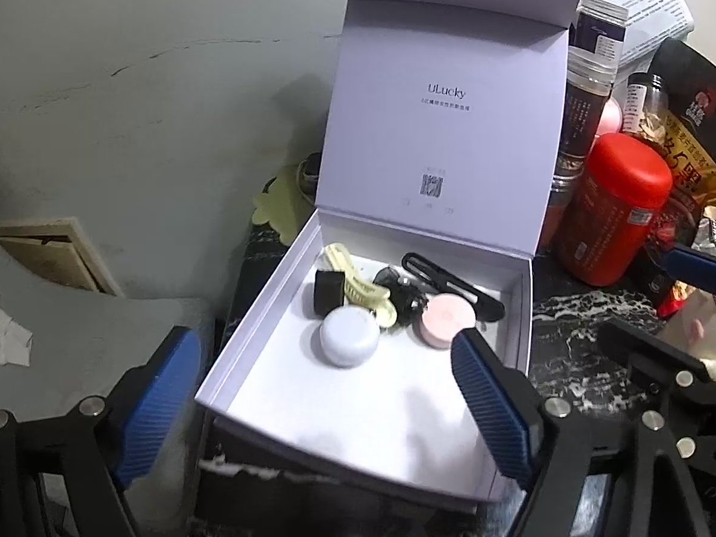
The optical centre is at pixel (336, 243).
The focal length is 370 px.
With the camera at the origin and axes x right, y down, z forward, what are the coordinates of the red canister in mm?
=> (282, -17, 283)
